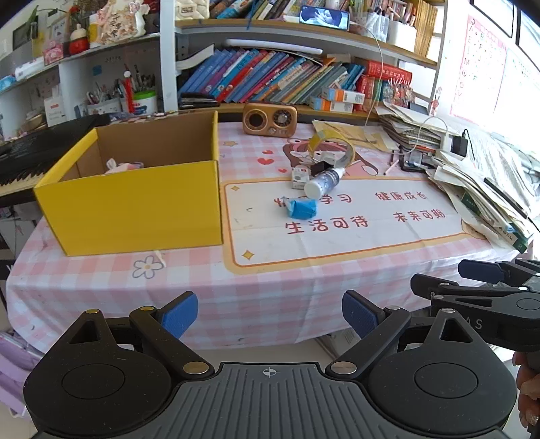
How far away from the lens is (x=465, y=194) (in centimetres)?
42.9

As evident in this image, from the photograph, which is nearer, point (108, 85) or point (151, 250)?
point (151, 250)

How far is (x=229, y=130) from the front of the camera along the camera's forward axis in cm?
63.5

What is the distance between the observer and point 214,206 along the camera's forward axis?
27.3 cm

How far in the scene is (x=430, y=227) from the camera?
38.0 cm

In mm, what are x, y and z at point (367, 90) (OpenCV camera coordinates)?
(350, -519, 762)

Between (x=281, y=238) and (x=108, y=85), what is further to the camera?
(x=108, y=85)

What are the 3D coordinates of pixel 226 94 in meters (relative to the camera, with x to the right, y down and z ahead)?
(-0.143, -0.445, 0.715)

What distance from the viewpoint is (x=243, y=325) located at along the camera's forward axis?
32.9 centimetres

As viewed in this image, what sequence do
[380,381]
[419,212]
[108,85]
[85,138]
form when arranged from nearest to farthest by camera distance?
1. [380,381]
2. [85,138]
3. [419,212]
4. [108,85]

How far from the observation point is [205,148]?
0.423 metres

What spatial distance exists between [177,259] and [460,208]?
0.545 meters

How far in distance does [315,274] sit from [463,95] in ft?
4.986

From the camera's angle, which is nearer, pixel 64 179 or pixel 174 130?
pixel 64 179

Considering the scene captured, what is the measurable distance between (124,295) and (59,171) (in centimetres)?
19.6

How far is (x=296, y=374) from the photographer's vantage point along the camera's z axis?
0.058 meters

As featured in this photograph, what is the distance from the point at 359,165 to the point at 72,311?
611 millimetres

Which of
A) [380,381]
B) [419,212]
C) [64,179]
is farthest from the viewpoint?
[419,212]

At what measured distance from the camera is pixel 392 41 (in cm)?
57.1

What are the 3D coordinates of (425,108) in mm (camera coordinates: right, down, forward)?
(600, -485, 761)

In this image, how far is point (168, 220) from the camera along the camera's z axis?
0.889ft

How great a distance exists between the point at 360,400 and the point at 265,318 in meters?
0.291

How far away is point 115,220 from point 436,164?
27.33 inches
